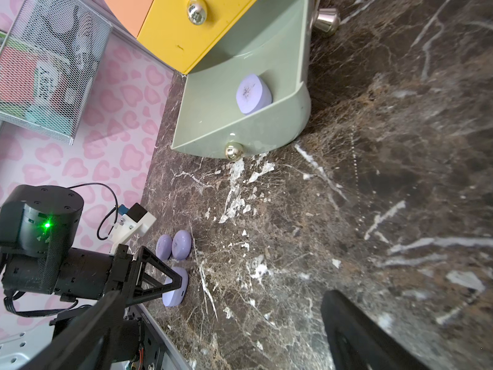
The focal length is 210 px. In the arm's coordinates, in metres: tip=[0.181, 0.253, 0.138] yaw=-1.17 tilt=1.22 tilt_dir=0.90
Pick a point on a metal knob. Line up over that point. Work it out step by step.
Metal knob: pixel (200, 14)
Spot straight below the gripper: (350, 308)
Gap right in the image: about -0.013 m
Gap up in the image: about 0.250 m
Image right, in the arm's axes = (cos(yaw), sin(yaw)) = (cos(-1.17), sin(-1.17)) = (0.390, -0.921)
Image up, in the arm's axes = (-sin(yaw), cos(yaw)) = (0.921, 0.390)
Move = gap right * image right + gap up * image up = -0.013 * (0.390, -0.921) + 0.250 * (0.921, 0.390) = (0.225, 0.109) m
Target = tip + move = (0.181, 0.253) + (0.225, 0.109) = (0.406, 0.362) m
Length of the move = sqrt(0.225^2 + 0.109^2) = 0.250 m
Already lined up (within 0.02 m)? 0.250 >= 0.02, so no
